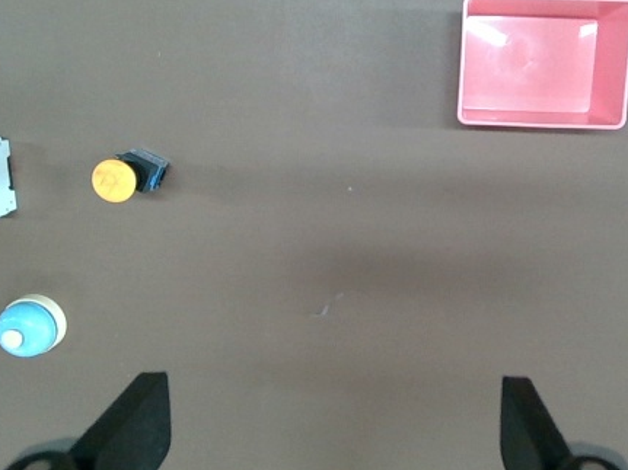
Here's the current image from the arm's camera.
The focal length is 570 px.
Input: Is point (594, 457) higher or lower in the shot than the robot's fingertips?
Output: lower
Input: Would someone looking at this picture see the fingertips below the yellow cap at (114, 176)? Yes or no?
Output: yes
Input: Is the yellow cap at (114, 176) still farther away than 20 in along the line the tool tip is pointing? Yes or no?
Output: no
